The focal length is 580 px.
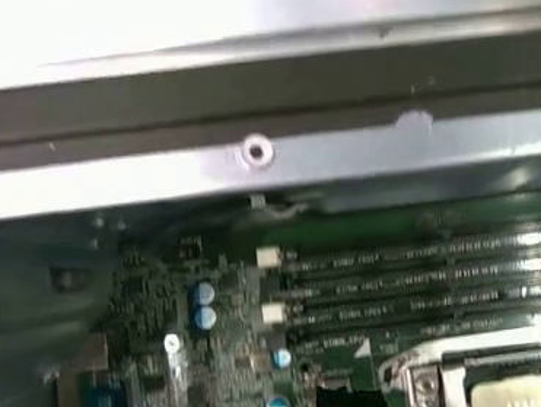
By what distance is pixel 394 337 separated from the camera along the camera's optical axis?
0.23 m

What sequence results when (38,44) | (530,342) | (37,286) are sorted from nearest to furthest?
1. (37,286)
2. (530,342)
3. (38,44)

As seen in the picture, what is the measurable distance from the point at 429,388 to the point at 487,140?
0.16 meters

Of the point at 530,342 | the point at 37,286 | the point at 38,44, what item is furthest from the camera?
the point at 38,44

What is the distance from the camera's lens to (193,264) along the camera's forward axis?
0.23m

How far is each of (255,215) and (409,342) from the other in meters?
0.08

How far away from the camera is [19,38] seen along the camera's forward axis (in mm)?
262

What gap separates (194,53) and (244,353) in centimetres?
13.3

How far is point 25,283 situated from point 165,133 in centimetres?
6.9

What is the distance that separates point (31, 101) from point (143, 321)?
16.0 centimetres

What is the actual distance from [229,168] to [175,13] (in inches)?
8.03

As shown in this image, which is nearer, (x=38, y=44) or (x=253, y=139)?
(x=253, y=139)

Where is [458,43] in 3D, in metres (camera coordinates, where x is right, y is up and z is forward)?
(0.028, 0.024, 0.083)

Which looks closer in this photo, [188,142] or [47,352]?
[188,142]

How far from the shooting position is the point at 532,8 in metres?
0.26

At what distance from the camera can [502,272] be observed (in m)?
0.22

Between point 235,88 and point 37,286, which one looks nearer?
point 235,88

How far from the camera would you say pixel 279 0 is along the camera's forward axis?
10.50 inches

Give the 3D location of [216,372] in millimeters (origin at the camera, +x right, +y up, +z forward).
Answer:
(-21, -66, 229)

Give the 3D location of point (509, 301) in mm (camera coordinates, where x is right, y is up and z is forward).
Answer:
(95, -39, 223)

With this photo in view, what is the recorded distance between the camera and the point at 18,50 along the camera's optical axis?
0.858 ft

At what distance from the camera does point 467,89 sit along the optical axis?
8.2 centimetres

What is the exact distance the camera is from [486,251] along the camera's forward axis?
0.739 ft
